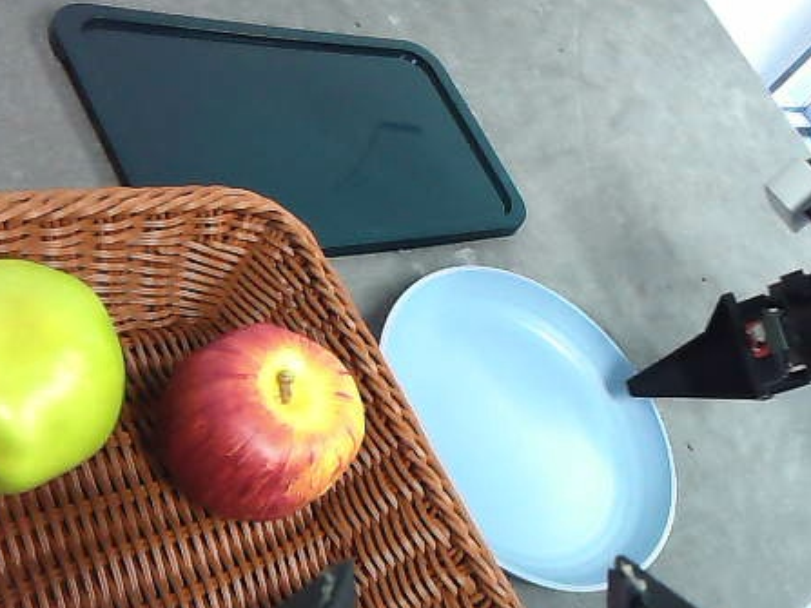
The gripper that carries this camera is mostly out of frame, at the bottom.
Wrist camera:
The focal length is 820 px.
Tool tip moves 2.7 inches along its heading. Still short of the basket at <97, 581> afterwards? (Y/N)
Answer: Y
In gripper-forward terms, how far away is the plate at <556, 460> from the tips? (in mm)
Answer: About 333 millimeters
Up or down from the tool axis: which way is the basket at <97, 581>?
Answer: Down
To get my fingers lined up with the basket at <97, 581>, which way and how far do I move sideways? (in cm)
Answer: Left: 14.1 centimeters
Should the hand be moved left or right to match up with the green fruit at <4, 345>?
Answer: Left
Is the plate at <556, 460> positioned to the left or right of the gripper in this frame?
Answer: Right
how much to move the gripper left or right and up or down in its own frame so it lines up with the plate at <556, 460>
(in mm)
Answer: Right: 43 millimeters and down: 120 millimeters
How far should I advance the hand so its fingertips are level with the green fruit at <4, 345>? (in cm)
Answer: About 12.8 centimeters
